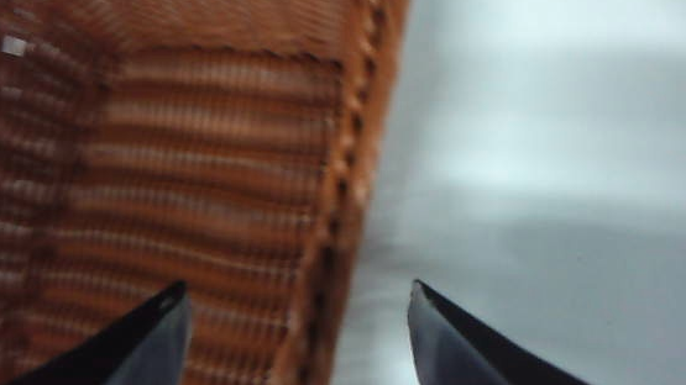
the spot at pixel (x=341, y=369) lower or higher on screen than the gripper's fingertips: Lower.
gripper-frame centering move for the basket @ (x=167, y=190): Left 62 millimeters, then down 22 millimeters.
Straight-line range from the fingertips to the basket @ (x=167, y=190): 152 millimeters.
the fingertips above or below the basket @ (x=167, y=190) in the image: Below.
